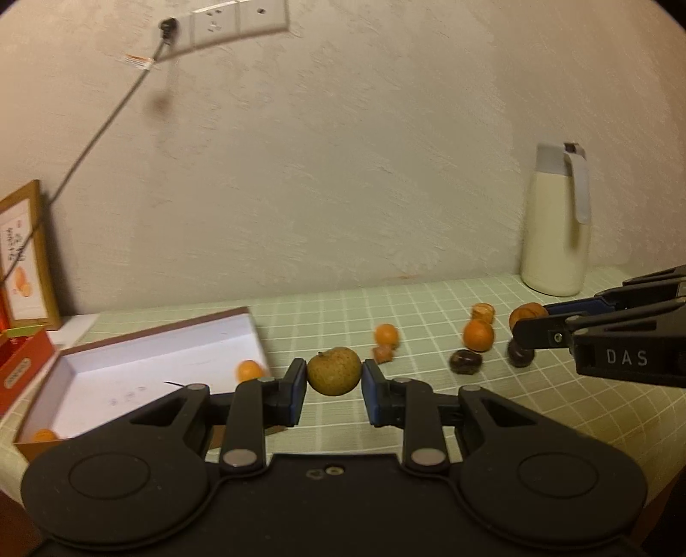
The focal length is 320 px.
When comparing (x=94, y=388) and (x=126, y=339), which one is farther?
(x=126, y=339)

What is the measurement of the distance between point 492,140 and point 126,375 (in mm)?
732

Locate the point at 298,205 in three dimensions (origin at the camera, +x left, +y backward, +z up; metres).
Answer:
(0.068, -0.546, 0.151)

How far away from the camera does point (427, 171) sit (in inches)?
20.82

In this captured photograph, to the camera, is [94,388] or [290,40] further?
[290,40]

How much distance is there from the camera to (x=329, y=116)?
1.593ft

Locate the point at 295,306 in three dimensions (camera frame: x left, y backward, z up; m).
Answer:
(0.070, -0.536, -0.028)

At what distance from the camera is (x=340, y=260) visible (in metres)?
0.589

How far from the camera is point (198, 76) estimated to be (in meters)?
0.436

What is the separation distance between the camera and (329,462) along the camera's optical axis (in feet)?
0.201

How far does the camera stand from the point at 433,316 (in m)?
0.473

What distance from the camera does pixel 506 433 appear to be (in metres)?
0.065

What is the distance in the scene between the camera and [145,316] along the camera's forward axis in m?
0.535

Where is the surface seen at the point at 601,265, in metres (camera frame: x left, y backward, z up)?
(-0.666, -0.596, 0.065)

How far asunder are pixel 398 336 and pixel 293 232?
279 millimetres

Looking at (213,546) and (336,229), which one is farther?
(336,229)

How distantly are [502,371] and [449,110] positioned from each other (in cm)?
44.6

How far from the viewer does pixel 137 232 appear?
1.783 ft

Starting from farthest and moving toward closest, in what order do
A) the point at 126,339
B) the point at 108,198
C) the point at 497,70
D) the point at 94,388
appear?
the point at 108,198 > the point at 497,70 > the point at 126,339 > the point at 94,388

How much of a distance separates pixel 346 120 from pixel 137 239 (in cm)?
46.2

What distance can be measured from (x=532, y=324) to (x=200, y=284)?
580mm

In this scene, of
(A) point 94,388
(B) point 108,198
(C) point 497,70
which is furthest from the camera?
(B) point 108,198

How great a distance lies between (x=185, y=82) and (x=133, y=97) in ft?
0.382
